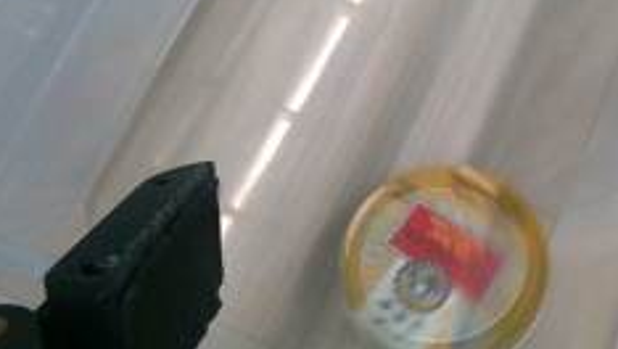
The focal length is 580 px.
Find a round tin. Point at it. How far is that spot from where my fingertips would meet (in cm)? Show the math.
Where the fingertips would meet: at (426, 199), depth ≈ 11.4 cm
Round tin: at (445, 255), depth ≈ 20.1 cm
Forward = object depth - fingertip depth = 20.1 - 11.4 = 8.7 cm
Right of the fingertips ≈ 1.4 cm
Down from the fingertips ≈ 2.5 cm
Total distance = √(forward² + right² + down²) = √(8.7² + 1.4² + 2.5²) = 9.2 cm
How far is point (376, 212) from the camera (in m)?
0.206
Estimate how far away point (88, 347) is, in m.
0.065
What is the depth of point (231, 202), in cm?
23.4
